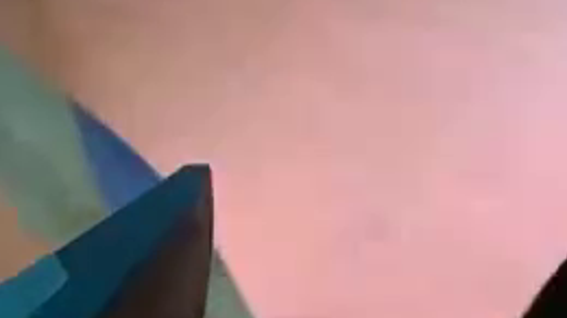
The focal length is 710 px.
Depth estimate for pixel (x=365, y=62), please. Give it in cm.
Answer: 15.2cm
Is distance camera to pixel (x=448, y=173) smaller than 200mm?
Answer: yes
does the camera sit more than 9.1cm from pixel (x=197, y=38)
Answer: yes
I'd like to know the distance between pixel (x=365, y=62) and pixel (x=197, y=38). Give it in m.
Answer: 0.053m
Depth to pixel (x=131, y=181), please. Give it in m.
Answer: 0.224m
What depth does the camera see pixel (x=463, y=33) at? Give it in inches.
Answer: 5.3in
